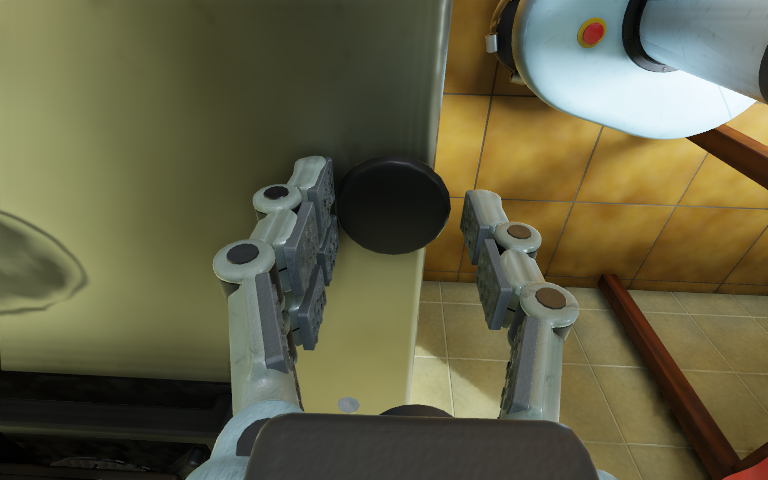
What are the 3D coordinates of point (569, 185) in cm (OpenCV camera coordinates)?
(56.4, -16.6, 111.1)

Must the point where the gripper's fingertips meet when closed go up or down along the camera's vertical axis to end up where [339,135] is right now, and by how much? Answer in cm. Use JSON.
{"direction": "up", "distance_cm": 3.0}

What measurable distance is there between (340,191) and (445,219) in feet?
0.144

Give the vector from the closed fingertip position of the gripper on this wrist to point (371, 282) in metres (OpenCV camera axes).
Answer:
(-0.012, 0.030, 0.034)

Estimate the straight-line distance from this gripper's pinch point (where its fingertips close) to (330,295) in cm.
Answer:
6.4

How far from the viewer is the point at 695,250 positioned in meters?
1.234

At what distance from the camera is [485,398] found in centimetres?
101.0

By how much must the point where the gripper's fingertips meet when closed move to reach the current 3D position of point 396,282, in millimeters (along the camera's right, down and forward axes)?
(0, 30, 33)

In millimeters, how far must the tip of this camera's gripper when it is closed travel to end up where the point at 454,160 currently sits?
982

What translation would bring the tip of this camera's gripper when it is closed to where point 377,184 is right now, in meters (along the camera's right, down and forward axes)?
(-0.008, -0.013, -0.005)

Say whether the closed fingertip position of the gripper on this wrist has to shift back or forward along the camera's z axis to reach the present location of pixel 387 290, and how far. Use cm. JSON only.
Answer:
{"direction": "forward", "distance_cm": 3.7}

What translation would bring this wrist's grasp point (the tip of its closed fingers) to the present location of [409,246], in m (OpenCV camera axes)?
(0.005, 0.012, 0.012)

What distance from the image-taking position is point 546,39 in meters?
0.653

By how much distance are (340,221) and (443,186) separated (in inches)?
1.75

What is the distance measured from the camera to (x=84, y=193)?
0.510ft

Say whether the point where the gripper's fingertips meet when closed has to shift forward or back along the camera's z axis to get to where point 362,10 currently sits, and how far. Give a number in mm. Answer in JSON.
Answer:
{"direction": "back", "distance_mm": 35}

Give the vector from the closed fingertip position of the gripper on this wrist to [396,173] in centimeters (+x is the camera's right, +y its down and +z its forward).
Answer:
(-0.1, -1.6, -0.8)

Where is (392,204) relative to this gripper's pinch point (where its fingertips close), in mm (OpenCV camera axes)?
(-3, -5, -1)

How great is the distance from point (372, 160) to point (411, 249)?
4.4 centimetres

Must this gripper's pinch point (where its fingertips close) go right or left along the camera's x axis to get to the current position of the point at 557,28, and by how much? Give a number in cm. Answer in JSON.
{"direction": "right", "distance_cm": 29.9}
